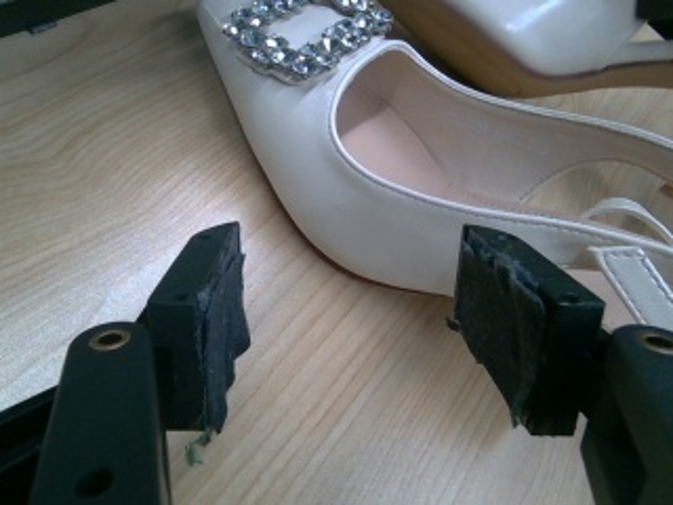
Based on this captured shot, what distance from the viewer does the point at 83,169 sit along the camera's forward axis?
142 millimetres

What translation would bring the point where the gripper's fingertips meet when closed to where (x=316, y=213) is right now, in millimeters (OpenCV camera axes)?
(-9, -15, 38)

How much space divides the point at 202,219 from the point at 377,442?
92mm

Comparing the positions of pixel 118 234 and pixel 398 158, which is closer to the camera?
pixel 118 234

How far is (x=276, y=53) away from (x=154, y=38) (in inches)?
2.65

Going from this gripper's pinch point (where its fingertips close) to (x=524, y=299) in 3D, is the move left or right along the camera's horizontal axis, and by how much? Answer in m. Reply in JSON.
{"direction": "right", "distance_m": 0.029}

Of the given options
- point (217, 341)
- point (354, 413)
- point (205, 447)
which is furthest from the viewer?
point (354, 413)

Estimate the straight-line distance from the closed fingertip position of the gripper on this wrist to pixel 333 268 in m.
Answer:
0.055

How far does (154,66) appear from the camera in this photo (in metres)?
0.172

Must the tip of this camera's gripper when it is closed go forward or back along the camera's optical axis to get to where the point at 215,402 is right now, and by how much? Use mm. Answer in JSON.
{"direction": "back", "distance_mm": 33}

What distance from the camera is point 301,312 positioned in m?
0.153

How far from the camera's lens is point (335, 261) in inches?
6.63

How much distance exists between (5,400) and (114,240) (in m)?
0.052

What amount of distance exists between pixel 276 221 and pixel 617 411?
4.71 inches

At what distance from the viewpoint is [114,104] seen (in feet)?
0.517

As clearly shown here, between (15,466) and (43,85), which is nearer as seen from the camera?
(15,466)

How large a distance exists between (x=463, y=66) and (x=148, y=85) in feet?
0.433

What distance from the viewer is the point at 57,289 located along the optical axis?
124mm

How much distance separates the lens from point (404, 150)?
0.205 metres

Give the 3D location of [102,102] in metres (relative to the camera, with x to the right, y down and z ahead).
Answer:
(-0.083, -0.053, 0.156)

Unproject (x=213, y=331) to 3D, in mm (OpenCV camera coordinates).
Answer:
(-21, 13, 77)

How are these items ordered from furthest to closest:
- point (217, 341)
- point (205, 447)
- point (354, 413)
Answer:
point (354, 413) > point (205, 447) > point (217, 341)

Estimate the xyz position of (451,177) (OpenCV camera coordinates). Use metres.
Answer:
(0.047, -0.031, 0.193)

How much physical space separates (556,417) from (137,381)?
0.224 ft

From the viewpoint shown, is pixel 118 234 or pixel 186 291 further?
pixel 118 234

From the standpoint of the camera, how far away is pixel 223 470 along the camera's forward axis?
4.83 inches

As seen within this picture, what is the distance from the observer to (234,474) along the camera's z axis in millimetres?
123
